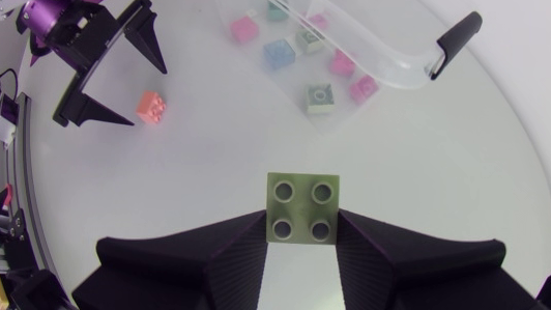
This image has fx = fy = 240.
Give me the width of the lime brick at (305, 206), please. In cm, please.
Close to 3.1 cm.

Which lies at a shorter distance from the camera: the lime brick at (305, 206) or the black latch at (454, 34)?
That's the lime brick.

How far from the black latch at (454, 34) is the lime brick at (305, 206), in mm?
About 143 mm apart.

